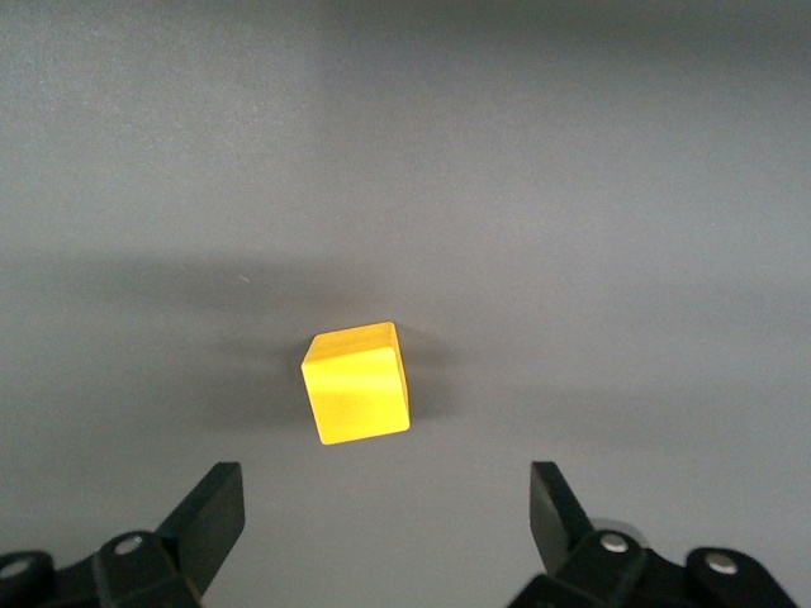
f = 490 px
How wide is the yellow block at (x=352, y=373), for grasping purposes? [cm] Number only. 5.1
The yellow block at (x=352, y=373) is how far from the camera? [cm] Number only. 25.8
